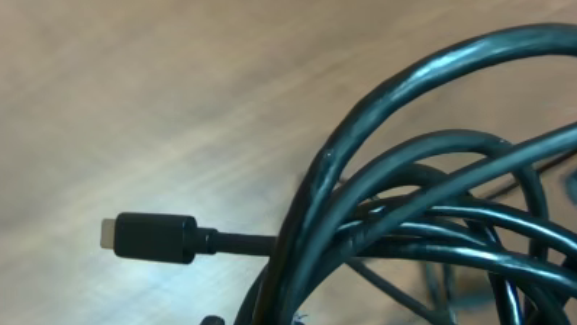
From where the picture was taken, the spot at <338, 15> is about 39.6 cm away.
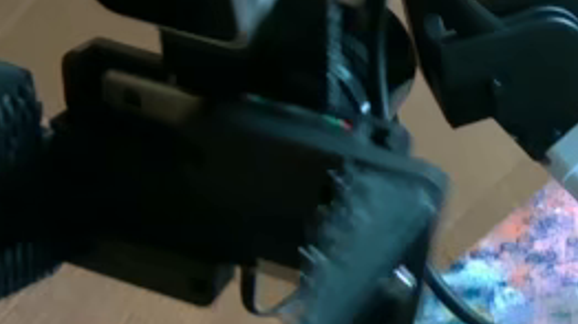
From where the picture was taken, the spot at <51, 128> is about 22.6 cm away.
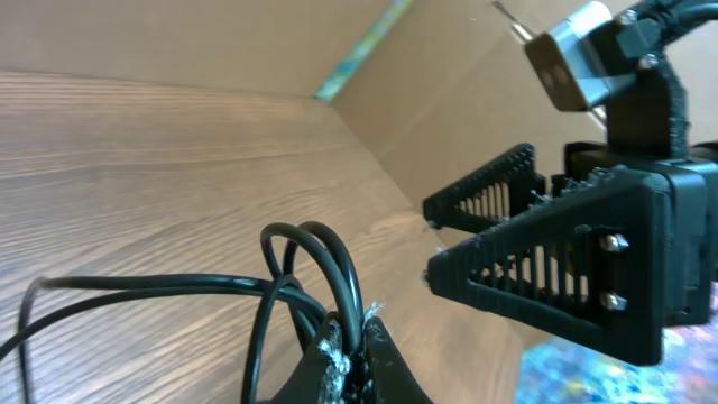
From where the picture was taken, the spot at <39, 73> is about 44.8 cm away.
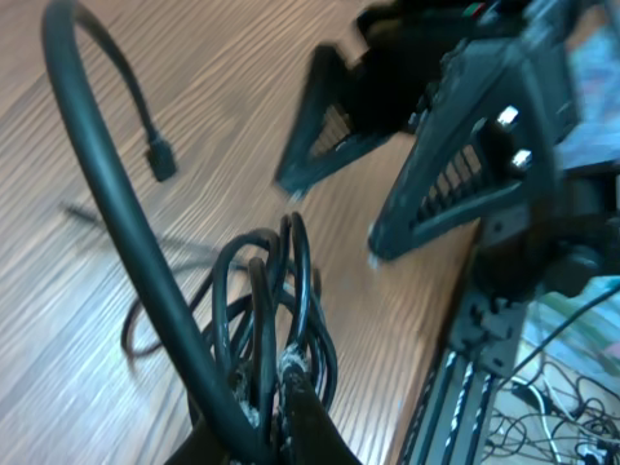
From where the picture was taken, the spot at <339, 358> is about 38.4 cm away.
